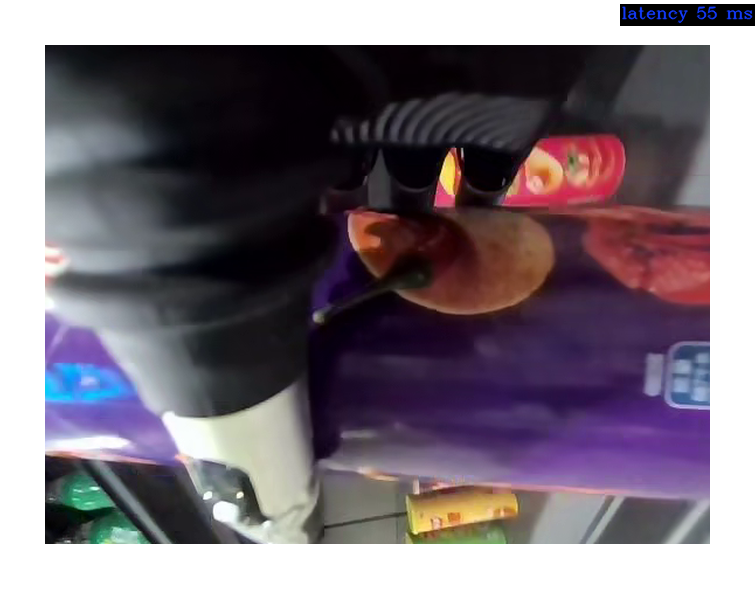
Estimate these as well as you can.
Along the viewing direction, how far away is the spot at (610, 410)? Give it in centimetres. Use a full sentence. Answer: The z-distance from the camera to the spot at (610, 410) is 7.8 centimetres.
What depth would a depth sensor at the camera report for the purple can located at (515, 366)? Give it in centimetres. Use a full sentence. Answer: The distance from the camera to the purple can located at (515, 366) is 8.0 centimetres.
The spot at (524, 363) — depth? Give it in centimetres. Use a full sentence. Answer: The distance from the camera to the spot at (524, 363) is 8.0 centimetres.
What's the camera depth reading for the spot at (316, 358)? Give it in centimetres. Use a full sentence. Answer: Measured from the camera, the spot at (316, 358) is 8.4 centimetres away.
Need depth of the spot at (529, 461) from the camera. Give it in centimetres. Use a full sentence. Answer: Along the camera's viewing axis, the spot at (529, 461) is 8.2 centimetres out.
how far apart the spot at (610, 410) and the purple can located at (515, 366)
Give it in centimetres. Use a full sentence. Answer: The segment joining the spot at (610, 410) and the purple can located at (515, 366) has a length of 2.1 centimetres.
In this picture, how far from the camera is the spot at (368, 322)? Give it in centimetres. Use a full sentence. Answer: The spot at (368, 322) sits 8.4 centimetres from the camera.
